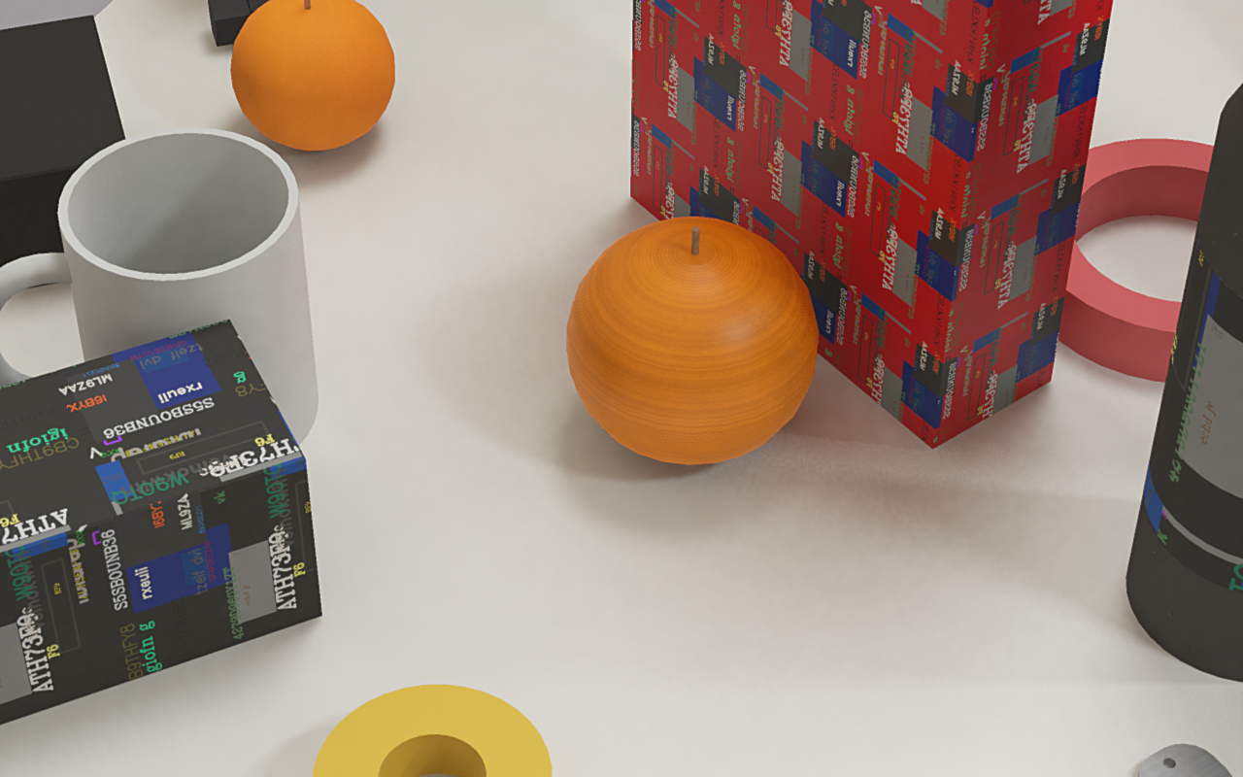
What is the depth value of the mug at (182,229)?
Answer:
91.8 cm
What's the z-distance of the spot at (46,96) from the camera?
Answer:
97.0 cm
Tell me how far into the scene the spot at (2,500) sits, measured from the camera.
Answer:
79.5 cm
Next: the spot at (213,344) or the spot at (685,190), which is closer to the camera?
Answer:
the spot at (213,344)
Tell me how far into the scene the spot at (615,135) sits, measured from the camera.
Answer:
103.9 cm
What's farther from the viewpoint: the spot at (394,768) or the spot at (40,231)?
Answer:
the spot at (40,231)
dist the mug at (182,229) to the spot at (213,344)?
Answer:
8.7 cm
